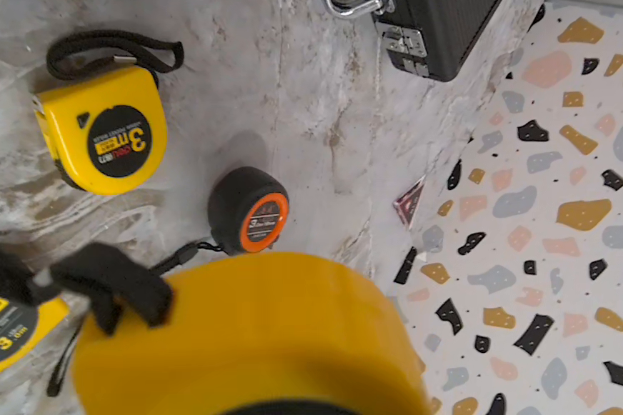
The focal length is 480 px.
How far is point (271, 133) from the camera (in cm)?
35.9
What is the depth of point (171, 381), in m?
0.077
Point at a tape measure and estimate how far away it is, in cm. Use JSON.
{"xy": [103, 126], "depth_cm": 23.4}
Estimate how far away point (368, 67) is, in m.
0.417
